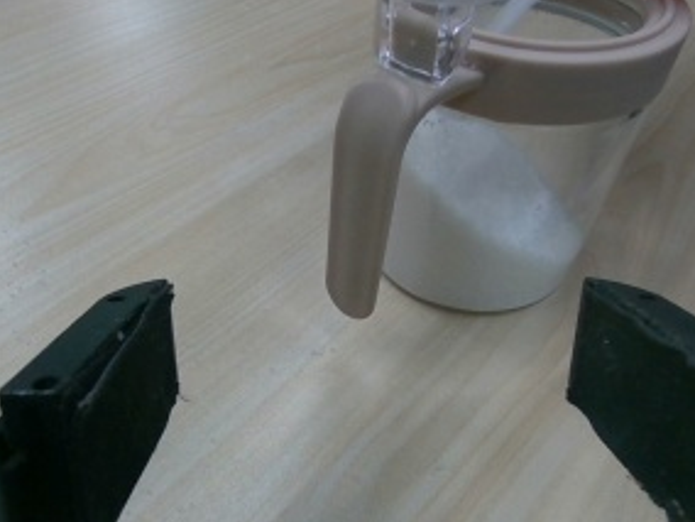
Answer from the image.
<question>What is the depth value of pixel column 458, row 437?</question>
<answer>15.8 cm</answer>
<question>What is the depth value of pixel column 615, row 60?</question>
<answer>11.8 cm</answer>
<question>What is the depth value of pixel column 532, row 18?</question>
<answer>18.0 cm</answer>
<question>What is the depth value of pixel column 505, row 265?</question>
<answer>17.4 cm</answer>
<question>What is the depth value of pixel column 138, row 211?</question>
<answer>22.2 cm</answer>
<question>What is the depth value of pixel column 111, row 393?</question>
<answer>7.1 cm</answer>
